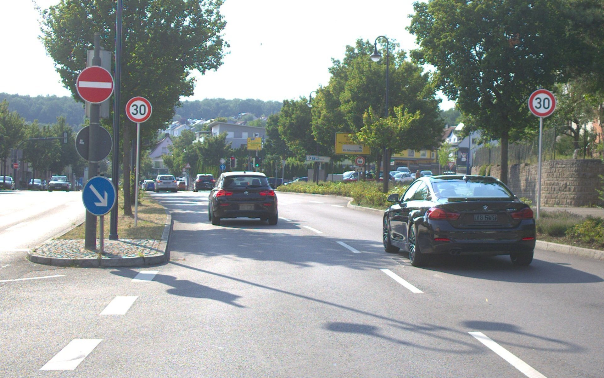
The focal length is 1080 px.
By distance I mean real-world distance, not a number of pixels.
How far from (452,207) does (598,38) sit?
44.6 feet

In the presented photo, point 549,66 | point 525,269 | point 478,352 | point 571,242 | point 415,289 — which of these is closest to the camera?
point 478,352

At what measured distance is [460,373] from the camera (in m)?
8.06

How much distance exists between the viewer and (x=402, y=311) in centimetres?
1137

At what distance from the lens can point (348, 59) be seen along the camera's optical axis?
2455 inches

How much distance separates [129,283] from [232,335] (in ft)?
14.4

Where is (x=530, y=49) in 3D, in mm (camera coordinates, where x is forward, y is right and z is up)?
(25093, 5375, 3137)

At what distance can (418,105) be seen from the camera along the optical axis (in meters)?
51.5

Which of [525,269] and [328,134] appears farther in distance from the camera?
[328,134]

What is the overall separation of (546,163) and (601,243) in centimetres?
2456

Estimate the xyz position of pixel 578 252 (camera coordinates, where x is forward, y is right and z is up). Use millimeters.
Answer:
(18791, 4864, -1164)

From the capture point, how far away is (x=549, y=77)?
2474 cm

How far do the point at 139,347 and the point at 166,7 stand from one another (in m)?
20.9

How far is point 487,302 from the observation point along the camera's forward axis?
481 inches

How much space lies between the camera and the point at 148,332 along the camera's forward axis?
9849 mm

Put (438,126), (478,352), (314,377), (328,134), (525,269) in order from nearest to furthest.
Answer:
(314,377) → (478,352) → (525,269) → (438,126) → (328,134)

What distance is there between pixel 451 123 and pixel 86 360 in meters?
55.2

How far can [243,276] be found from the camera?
14787 millimetres

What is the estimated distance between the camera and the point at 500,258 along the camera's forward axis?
15.8 meters

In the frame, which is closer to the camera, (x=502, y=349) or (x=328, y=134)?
(x=502, y=349)

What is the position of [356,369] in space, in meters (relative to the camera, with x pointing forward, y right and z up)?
(8.08, 0.43, -1.37)

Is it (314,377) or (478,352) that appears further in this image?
(478,352)

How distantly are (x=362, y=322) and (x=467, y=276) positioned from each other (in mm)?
4793
